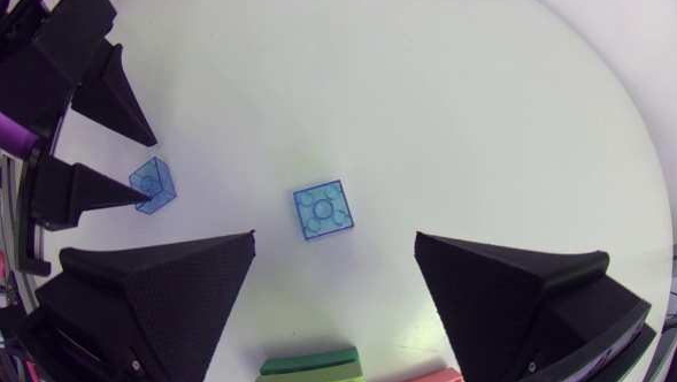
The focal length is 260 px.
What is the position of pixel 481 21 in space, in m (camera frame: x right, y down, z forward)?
(0.177, -0.204, 0.236)

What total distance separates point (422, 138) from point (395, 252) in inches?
3.48

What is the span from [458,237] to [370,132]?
3.99 inches

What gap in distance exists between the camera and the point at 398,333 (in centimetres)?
15.7

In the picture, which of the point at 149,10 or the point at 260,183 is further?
the point at 149,10

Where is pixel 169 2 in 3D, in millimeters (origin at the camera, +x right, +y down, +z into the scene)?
(-254, -272, 251)

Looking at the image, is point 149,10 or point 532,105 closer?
point 532,105

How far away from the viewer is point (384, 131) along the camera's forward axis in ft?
0.635

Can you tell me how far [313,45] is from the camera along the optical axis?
0.216m

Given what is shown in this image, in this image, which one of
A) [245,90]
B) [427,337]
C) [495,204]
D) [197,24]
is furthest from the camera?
[197,24]

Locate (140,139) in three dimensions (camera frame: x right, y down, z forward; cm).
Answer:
(-14.5, -3.5, 14.9)

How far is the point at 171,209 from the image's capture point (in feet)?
0.578

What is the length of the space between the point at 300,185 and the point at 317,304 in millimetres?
82

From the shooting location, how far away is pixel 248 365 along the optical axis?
0.148m

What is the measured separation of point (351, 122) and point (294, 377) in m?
0.180

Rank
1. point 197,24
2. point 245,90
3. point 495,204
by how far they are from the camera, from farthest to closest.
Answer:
point 197,24
point 245,90
point 495,204

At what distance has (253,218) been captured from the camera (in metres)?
0.176

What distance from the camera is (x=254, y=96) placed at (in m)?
0.202

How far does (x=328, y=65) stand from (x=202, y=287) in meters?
0.201

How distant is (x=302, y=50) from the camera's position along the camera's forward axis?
0.705 feet

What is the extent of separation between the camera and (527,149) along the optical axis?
19.2 centimetres
